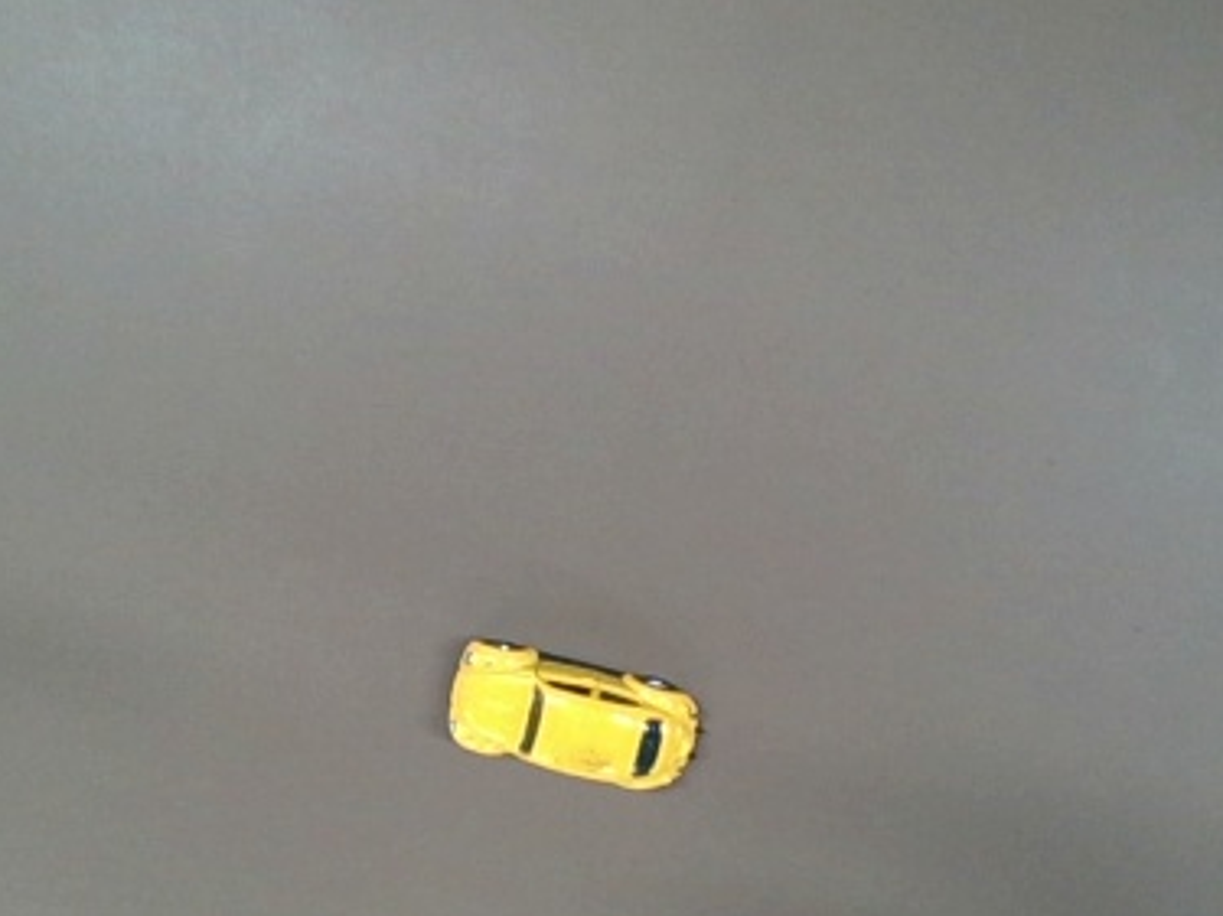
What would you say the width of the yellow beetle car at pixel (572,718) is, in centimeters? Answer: 4.5
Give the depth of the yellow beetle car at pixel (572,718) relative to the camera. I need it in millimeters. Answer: 521
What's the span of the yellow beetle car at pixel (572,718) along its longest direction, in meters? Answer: 0.104
